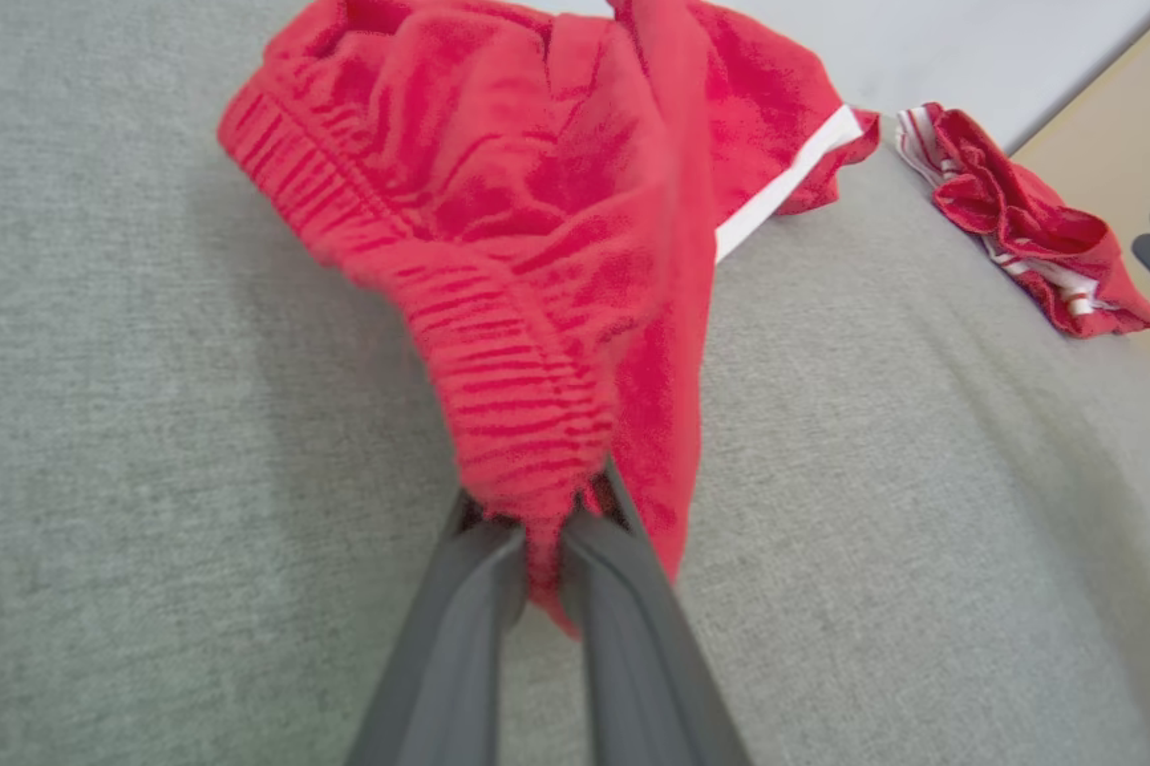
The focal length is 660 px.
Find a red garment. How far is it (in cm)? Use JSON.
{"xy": [1053, 244], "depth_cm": 37.3}
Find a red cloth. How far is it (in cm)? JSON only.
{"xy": [422, 175], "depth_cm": 12.9}
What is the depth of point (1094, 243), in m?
0.353
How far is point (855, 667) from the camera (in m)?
0.157
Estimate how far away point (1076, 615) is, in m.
0.213
